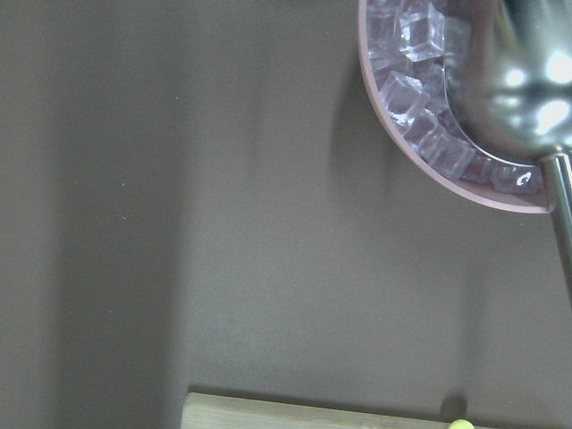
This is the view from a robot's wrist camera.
Relative to the camera, pixel 403,362 sits at a depth of 33.6cm.
From the lens, pixel 402,325 is about 33.2cm away.
The range from the camera to the metal scoop seen at 536,80 is 20.5cm.
The camera sees pixel 361,391 at a depth of 33.9cm.
The distance between the lens and pixel 313,361 is 33.3cm.
From the viewpoint of this photo, pixel 4,309 is 31.9cm away.
